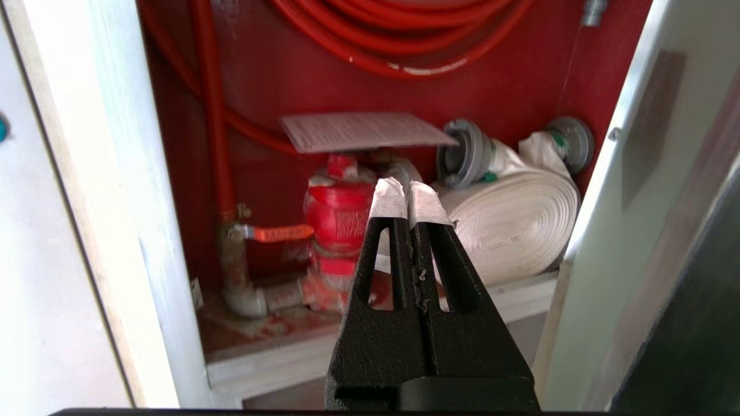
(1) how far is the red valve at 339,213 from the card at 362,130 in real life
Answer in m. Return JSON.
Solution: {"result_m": 0.111}
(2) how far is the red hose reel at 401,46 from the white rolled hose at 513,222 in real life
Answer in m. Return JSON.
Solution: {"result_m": 0.340}
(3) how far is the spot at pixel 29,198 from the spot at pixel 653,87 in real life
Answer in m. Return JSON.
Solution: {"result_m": 0.873}
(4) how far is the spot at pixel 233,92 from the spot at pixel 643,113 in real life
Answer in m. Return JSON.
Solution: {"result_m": 0.579}
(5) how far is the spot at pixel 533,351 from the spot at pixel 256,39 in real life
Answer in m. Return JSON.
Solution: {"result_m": 0.742}
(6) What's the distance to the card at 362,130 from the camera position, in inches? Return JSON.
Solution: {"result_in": 18.8}
